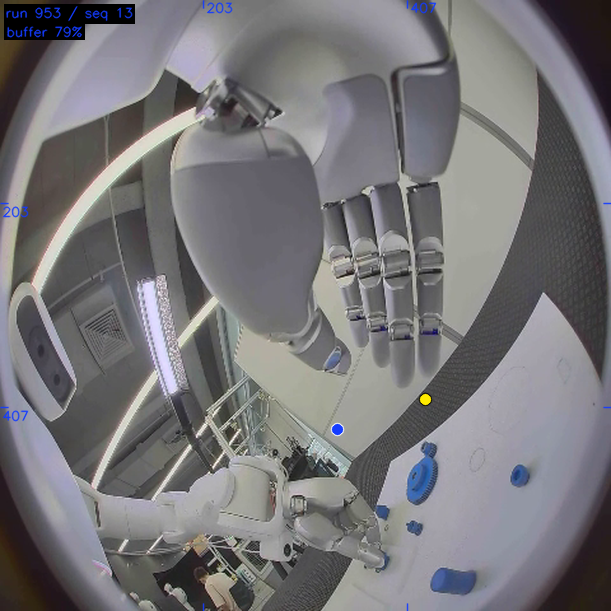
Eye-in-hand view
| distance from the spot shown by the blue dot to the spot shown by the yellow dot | 112.3 cm |
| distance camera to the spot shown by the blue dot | 126.7 cm |
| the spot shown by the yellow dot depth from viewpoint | 34.1 cm |
